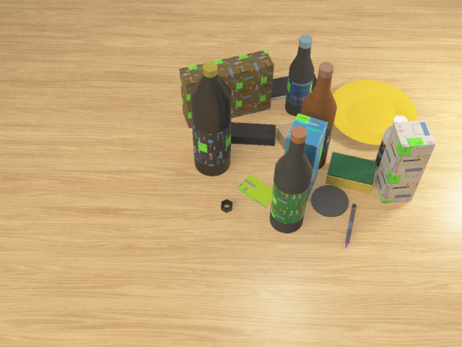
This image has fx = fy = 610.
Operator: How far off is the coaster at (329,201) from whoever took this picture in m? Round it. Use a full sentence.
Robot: The distance from the camera to the coaster at (329,201) is 1.4 meters.
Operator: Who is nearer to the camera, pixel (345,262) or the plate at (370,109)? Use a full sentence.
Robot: In the comparison between pixel (345,262) and the plate at (370,109), the closer to the camera is pixel (345,262).
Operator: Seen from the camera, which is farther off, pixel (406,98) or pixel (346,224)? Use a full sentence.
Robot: Comparing pixel (346,224) and pixel (406,98), the more distant object is pixel (406,98).
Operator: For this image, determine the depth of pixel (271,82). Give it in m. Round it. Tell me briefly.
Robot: Pixel (271,82) appears at a camera distance of 1.5 meters.
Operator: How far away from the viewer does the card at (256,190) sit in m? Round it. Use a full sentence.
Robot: Along the camera's viewing axis, the card at (256,190) is 1.4 meters out.
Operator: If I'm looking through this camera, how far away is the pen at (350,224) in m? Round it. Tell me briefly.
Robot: The camera depth at the pen at (350,224) is 1.4 meters.
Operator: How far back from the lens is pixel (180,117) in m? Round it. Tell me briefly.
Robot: The image puts pixel (180,117) at a depth of 1.6 meters.
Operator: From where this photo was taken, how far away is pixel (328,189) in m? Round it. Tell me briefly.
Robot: The z-distance from the camera to pixel (328,189) is 1.4 meters.
